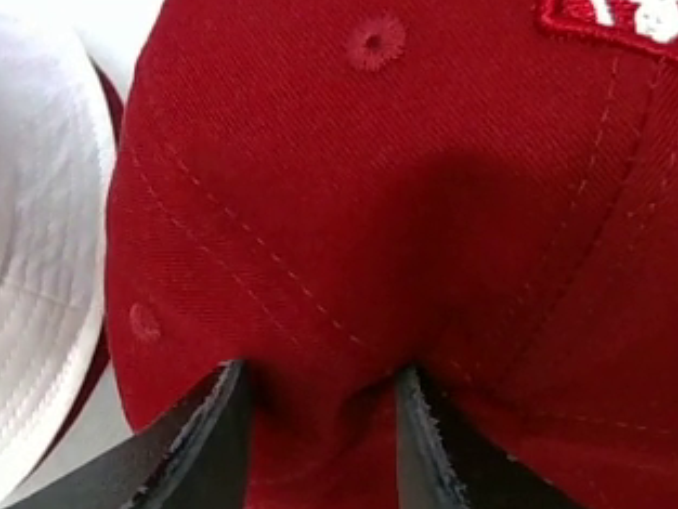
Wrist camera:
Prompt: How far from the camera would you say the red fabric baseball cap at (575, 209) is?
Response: About 116 mm.

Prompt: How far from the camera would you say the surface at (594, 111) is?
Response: About 113 mm.

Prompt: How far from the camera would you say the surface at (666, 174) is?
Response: About 114 mm.

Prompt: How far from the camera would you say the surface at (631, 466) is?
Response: About 139 mm.

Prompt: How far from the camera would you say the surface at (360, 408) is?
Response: About 143 mm.

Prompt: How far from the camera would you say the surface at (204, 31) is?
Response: About 128 mm.

